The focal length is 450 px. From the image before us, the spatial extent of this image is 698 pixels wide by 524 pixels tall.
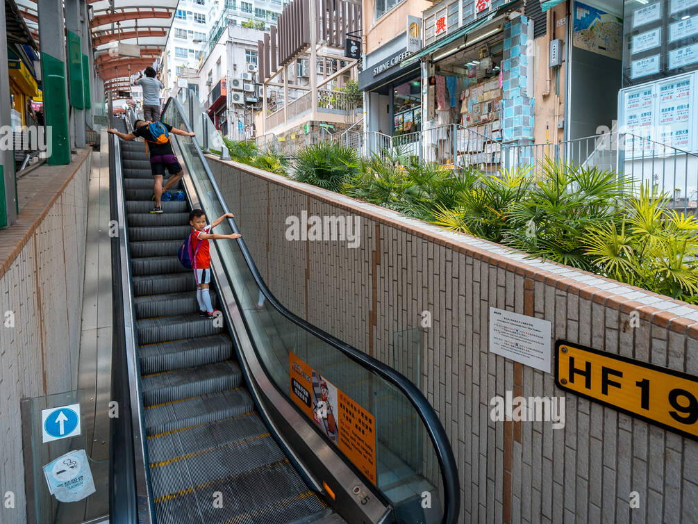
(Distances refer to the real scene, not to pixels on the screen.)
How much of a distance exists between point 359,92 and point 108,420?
1795 centimetres

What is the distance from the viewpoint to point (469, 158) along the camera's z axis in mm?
7323

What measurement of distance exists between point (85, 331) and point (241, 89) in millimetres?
26668

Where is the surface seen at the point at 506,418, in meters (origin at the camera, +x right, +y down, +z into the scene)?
(0.99, 0.99, 2.89)

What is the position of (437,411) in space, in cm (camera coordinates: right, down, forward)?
(68, 115, 351)

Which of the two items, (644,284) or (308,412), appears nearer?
(644,284)

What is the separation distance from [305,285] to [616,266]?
143 inches

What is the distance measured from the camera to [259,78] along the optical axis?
2582cm

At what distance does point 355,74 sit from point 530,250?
802 inches

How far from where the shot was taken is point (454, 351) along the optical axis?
3311 millimetres

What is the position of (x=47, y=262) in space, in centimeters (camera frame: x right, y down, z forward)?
(-256, 0, 367)

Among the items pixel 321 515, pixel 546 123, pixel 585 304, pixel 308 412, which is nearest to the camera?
pixel 585 304

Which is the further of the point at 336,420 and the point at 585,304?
the point at 336,420

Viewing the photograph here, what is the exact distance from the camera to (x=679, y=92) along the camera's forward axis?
20.9 ft

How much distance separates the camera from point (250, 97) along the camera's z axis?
28.8 metres

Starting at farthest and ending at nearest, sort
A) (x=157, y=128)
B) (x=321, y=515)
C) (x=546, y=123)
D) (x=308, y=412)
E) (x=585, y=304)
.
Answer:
(x=546, y=123) → (x=157, y=128) → (x=308, y=412) → (x=321, y=515) → (x=585, y=304)

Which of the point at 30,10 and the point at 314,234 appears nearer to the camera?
the point at 314,234

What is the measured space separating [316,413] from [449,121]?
9.80 meters

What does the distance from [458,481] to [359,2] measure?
18304 millimetres

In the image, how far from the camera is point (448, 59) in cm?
1138

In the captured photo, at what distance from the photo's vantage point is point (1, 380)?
2.15m

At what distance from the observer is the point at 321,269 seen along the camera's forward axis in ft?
17.2

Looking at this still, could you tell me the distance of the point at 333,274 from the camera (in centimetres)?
503
